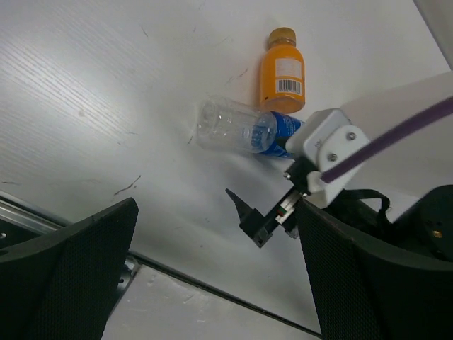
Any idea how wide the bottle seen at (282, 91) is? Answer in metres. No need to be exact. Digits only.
0.06
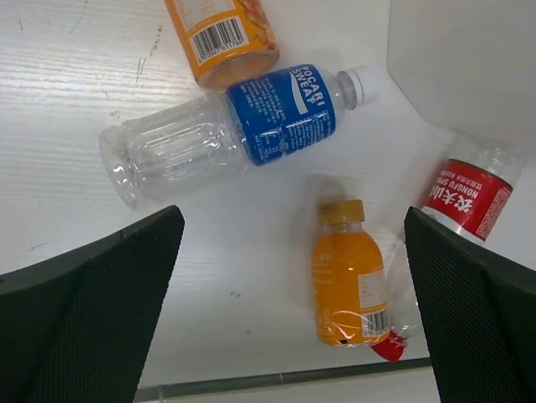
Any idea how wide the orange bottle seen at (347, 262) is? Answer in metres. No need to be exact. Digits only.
0.06
